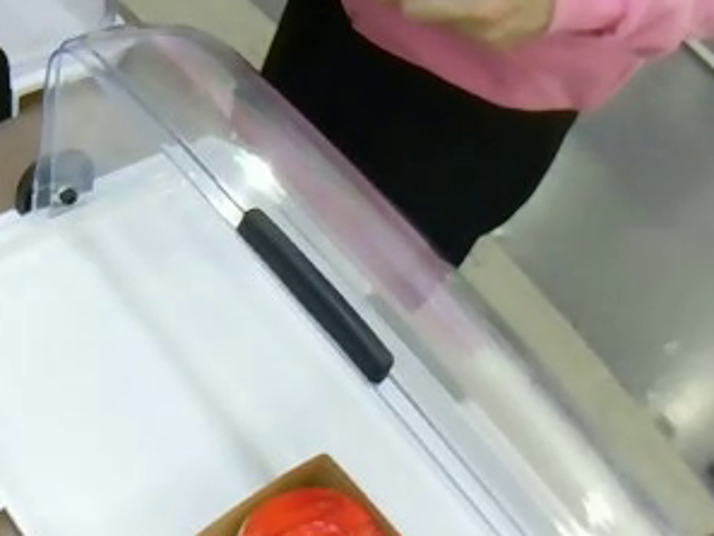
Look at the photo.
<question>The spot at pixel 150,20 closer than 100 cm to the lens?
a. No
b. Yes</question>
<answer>a.</answer>
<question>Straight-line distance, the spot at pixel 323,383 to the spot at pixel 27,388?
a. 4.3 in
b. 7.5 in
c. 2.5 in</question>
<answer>b.</answer>
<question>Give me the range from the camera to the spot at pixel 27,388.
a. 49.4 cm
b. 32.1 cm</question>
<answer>a.</answer>
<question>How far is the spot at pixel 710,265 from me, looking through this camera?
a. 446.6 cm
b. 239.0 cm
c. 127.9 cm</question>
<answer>b.</answer>
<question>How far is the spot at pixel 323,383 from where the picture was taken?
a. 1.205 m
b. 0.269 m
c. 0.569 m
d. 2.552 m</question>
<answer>c.</answer>
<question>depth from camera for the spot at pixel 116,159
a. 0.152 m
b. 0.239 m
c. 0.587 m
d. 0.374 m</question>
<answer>c.</answer>
